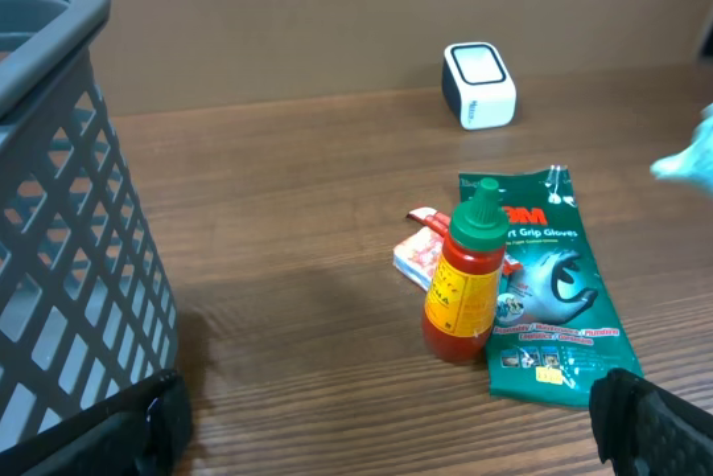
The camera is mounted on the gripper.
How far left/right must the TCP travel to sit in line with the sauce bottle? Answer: Right by 4.9 cm.
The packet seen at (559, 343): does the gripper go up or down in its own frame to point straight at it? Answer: Down.
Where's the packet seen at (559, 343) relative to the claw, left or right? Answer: Right.
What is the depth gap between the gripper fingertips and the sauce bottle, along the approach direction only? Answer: Approximately 19.6 cm.
